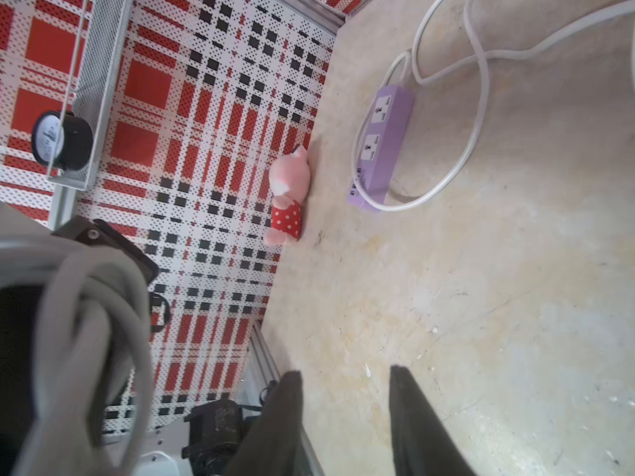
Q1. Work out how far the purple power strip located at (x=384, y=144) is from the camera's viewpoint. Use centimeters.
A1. It's 38.3 centimeters away.

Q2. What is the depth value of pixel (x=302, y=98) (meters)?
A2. 0.746 meters from the camera.

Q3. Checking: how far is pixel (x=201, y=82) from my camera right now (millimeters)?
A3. It's roughly 657 millimeters from the lens.

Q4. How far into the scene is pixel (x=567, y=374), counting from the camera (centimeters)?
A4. Pixel (x=567, y=374) sits about 18.8 centimeters away.

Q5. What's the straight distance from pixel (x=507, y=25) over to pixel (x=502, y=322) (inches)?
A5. Approximately 10.4 inches.

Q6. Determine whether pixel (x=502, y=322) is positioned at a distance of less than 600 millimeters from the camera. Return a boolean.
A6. true

